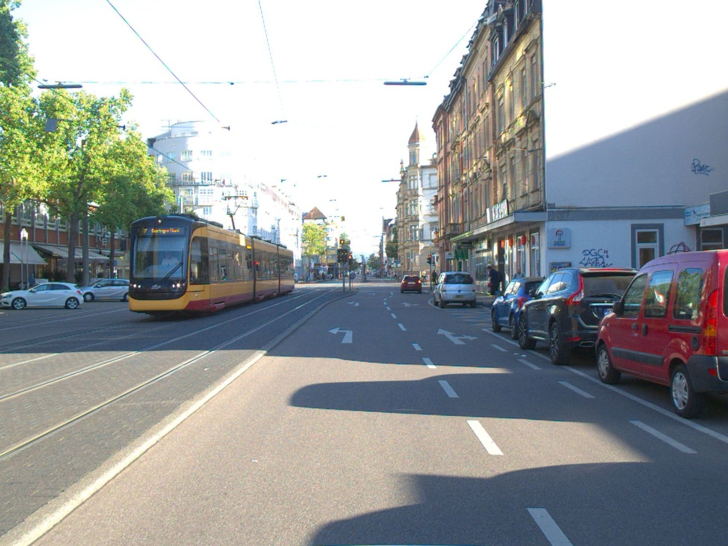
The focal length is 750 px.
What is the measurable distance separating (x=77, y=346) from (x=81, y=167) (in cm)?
3973

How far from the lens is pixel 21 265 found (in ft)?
174

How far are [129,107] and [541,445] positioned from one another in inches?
2108

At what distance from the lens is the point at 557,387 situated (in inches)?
431

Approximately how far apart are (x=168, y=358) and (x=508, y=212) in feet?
79.7

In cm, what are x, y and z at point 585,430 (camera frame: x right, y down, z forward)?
(237, 160, 795)

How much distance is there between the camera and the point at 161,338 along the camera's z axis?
19930 millimetres

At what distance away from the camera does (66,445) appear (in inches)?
287

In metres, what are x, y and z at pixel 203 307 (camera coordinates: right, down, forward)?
(-5.62, 1.14, 26.28)

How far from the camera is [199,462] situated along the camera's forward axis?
22.0 ft

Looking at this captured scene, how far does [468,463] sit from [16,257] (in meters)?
53.9

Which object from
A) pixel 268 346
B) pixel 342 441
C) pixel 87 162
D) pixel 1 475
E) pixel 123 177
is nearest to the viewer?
pixel 1 475

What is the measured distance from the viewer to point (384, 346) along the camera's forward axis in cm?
1724

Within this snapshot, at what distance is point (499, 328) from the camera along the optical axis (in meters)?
20.7

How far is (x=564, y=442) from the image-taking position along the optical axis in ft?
24.1

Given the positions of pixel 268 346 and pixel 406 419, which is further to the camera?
pixel 268 346

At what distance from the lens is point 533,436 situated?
7.69 metres

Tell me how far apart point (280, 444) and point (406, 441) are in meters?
1.25

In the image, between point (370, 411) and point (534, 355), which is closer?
point (370, 411)

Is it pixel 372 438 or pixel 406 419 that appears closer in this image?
pixel 372 438

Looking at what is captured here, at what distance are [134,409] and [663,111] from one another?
29.7 m

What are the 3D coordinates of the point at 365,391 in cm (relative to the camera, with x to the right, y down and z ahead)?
(2, 161, 1070)

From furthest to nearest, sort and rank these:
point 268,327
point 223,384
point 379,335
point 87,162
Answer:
point 87,162
point 268,327
point 379,335
point 223,384
